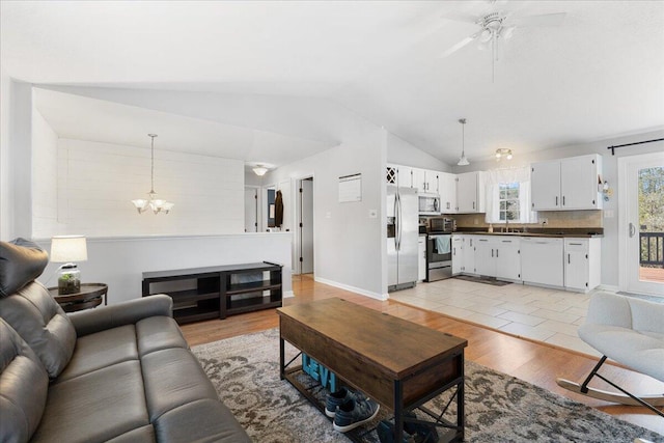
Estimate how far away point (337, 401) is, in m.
1.761
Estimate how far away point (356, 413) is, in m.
1.699
